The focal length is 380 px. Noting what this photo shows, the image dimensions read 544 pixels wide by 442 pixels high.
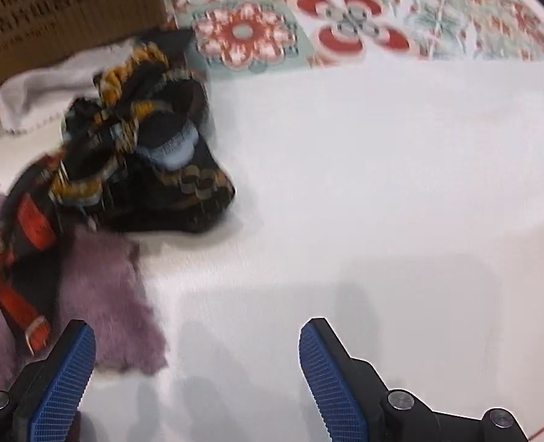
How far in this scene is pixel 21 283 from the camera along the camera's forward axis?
5.76 inches

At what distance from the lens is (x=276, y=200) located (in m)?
0.201

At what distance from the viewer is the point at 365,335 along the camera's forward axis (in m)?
0.175

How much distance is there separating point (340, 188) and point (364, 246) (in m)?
0.035

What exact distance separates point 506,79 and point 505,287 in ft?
0.610

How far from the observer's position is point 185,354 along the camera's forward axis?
0.541ft

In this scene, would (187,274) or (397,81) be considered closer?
(187,274)

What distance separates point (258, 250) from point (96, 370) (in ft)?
0.329

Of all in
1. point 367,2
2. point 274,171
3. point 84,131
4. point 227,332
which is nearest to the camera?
point 84,131

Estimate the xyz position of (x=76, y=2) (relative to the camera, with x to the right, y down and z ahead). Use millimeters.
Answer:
(-125, -152, 200)

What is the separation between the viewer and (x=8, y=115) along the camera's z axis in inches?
8.06

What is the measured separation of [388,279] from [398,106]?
0.118m

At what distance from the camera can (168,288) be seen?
17.7 cm

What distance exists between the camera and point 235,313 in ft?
0.574

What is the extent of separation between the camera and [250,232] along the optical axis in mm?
193

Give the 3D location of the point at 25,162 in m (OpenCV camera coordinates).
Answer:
(-0.156, -0.039, 0.202)

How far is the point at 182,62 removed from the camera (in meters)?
0.186

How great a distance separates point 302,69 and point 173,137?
126mm

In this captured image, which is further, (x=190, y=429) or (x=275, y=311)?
(x=275, y=311)

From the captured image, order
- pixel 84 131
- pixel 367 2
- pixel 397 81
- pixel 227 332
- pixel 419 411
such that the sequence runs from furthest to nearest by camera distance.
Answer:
pixel 367 2
pixel 397 81
pixel 227 332
pixel 84 131
pixel 419 411

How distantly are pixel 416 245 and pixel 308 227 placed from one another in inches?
2.43

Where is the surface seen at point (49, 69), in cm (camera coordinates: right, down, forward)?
(-16.7, -12.0, 23.7)

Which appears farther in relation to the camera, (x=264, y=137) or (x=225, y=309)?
(x=264, y=137)
